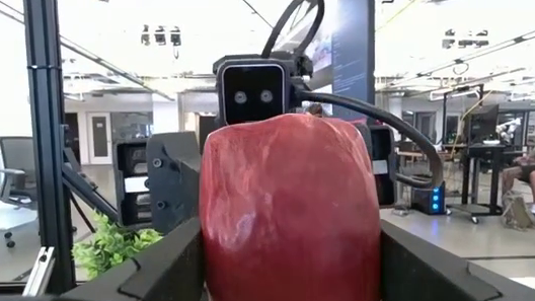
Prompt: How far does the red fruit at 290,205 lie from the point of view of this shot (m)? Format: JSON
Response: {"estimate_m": 0.085}

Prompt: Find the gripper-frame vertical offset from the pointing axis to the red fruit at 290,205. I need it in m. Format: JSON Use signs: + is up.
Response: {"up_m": 0.019}

